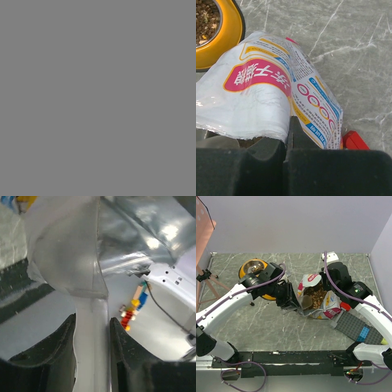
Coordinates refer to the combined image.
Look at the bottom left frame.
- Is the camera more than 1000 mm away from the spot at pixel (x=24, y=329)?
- no
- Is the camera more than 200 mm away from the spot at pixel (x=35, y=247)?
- no
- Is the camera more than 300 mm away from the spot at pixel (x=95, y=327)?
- no
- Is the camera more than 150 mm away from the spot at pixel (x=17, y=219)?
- yes
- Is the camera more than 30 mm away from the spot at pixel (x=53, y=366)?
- yes
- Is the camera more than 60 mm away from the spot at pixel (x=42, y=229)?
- yes
